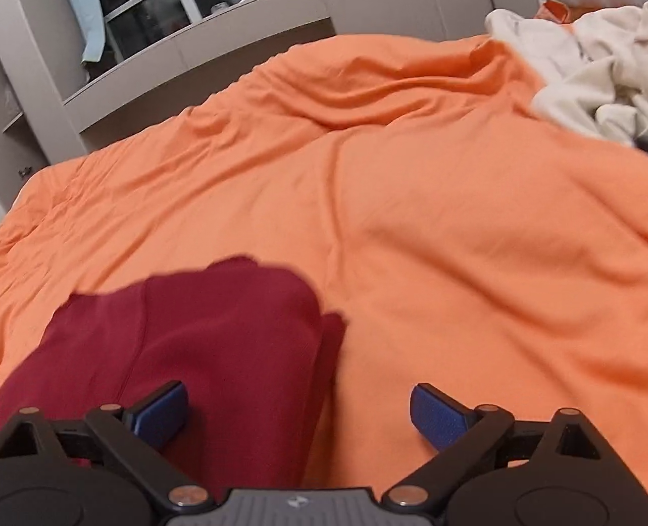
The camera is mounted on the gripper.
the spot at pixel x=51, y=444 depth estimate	5.5 cm
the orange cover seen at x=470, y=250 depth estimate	23.2 cm
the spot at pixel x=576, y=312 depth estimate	17.4 cm
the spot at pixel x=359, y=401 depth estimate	18.2 cm
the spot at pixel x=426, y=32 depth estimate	140.0 cm
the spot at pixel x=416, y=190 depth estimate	28.5 cm
